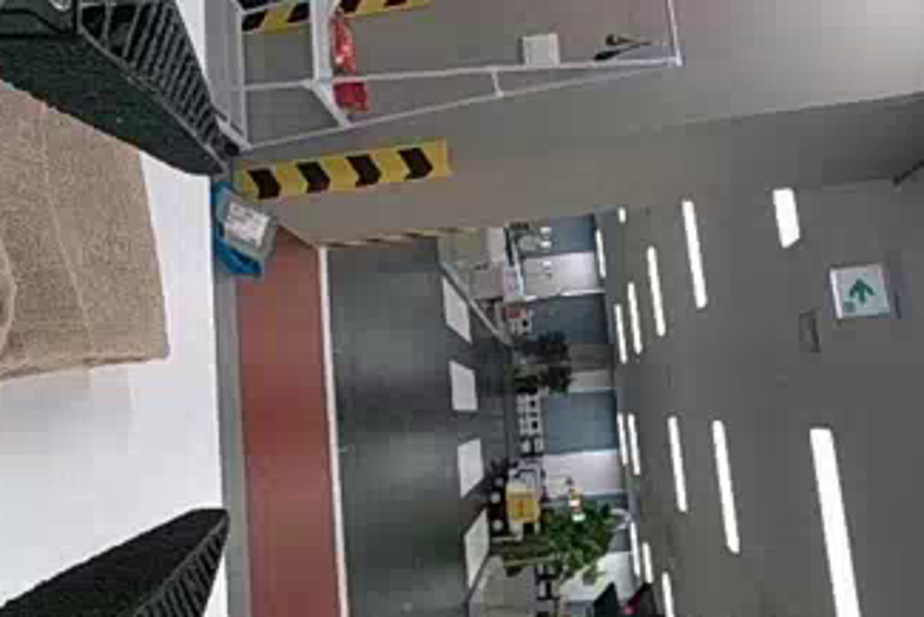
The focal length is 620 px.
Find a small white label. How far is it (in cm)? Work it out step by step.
Pixel: (860, 280)
Opposite edges: (861, 265), (861, 317)
Size in the image = 317 - 265 = 52 px
Actual size ≈ 23.7 cm
Distance = focal length × actual size / size in the image = 620 × 23.7 / 52 = 282.6 cm
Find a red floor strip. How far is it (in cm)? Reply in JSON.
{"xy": [294, 584], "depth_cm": 244.5}
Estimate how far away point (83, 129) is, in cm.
32.0
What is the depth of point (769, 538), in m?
5.00
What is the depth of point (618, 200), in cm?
269.6
